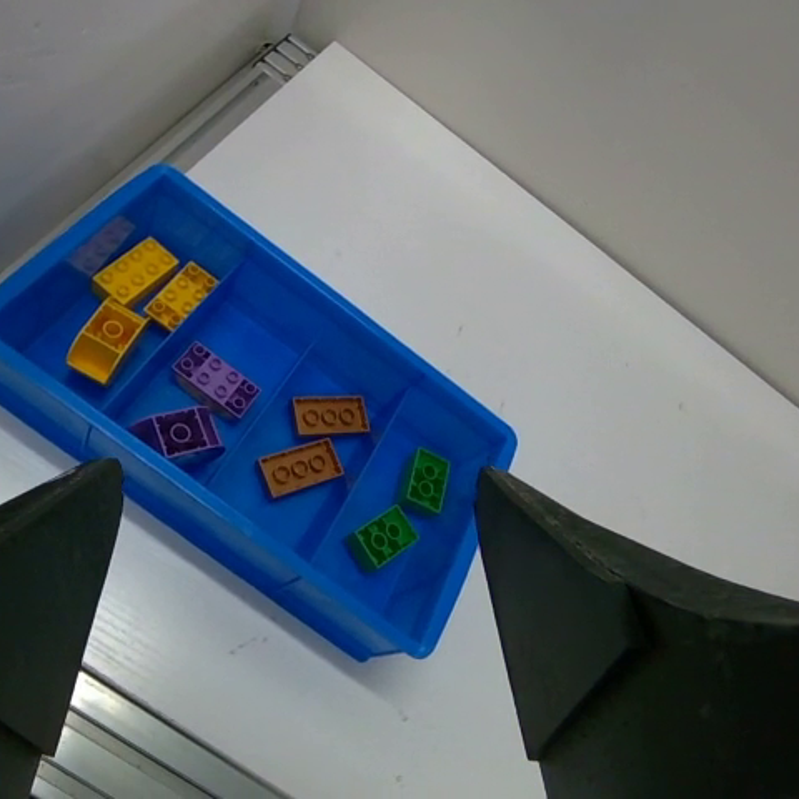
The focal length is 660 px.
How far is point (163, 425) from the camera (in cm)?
44.4
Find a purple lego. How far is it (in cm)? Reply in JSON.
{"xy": [208, 378], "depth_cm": 48.3}
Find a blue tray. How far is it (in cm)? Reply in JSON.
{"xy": [272, 317], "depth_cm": 53.3}
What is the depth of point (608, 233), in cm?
79.9
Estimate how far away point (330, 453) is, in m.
0.51
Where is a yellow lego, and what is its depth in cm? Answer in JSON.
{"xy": [138, 273], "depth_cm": 49.8}
